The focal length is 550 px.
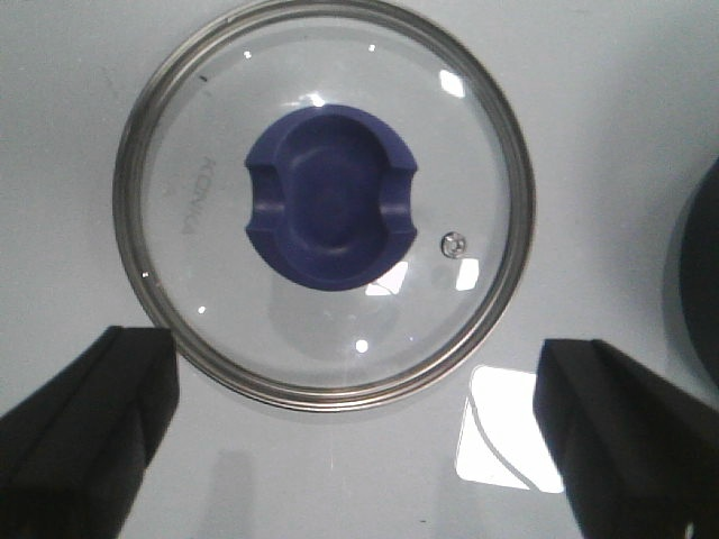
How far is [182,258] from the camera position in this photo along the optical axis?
23.5 cm

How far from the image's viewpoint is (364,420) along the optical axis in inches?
9.45

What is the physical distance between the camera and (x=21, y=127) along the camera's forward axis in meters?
0.23

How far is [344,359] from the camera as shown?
0.24 meters

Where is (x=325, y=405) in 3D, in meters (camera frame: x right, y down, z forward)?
(-0.015, 0.068, 0.232)

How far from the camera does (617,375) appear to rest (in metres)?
0.09

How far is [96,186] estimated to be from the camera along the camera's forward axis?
0.23 metres

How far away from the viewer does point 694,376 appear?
248 mm

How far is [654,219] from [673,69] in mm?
67

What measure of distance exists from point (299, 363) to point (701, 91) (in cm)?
21.4

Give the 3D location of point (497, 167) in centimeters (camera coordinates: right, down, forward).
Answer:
(6.0, -3.4, 24.1)

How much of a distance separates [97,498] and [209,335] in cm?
16.8

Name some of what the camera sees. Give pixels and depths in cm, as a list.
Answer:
- lid (324,202): 18.8 cm

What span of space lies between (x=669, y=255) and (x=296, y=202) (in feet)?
0.56

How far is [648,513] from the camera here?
0.228ft
